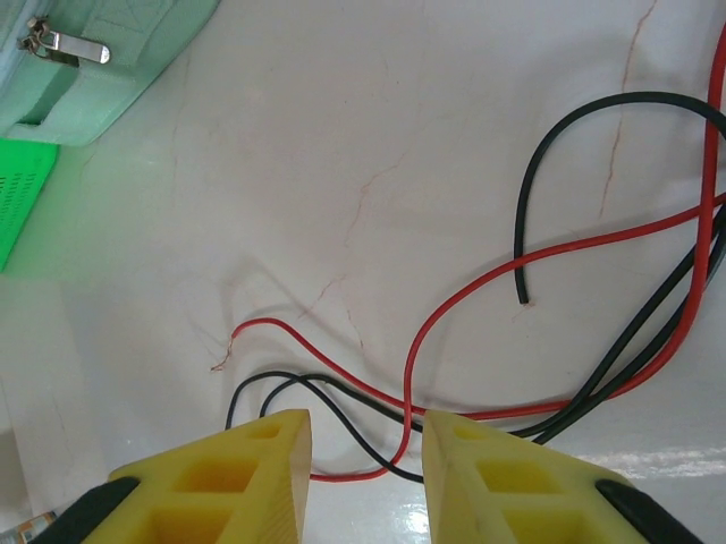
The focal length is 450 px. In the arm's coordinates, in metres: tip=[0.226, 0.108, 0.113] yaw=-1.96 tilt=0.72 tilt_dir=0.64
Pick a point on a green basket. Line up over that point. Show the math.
Green basket: pixel (26, 161)
Spot straight below the gripper: (521, 333)
Error right in the picture ≈ -0.428 m
Error up in the picture ≈ 0.092 m
Picture right, in the arm's axes = (cos(yaw), sin(yaw)) = (cos(-1.96), sin(-1.96)) = (-0.379, -0.925)
Picture up, in the arm's axes = (-sin(yaw), cos(yaw)) = (0.925, -0.379)
Move = error right · picture right + error up · picture up = -0.428 · (-0.379, -0.925) + 0.092 · (0.925, -0.379) = (0.247, 0.361) m
Target = tip + move = (0.226, 0.108) + (0.247, 0.361) = (0.473, 0.469) m
Length of the move = √(0.247² + 0.361²) = 0.437 m
Lined up before moving (within 0.02 m)? 0.437 ≥ 0.02, so no
